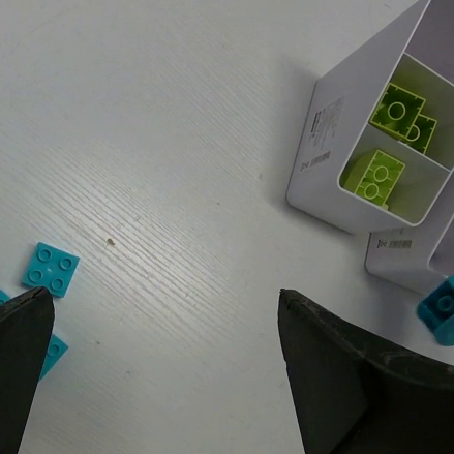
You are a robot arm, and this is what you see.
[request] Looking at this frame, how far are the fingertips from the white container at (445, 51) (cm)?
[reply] 34.7
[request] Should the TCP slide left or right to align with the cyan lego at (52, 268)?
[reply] left
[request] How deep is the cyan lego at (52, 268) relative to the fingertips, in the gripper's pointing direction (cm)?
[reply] 9.3
